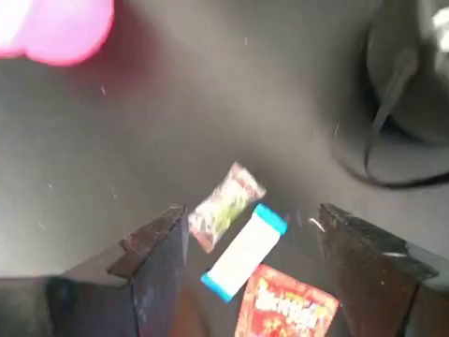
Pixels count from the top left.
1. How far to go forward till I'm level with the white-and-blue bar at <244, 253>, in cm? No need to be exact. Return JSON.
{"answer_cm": 14}
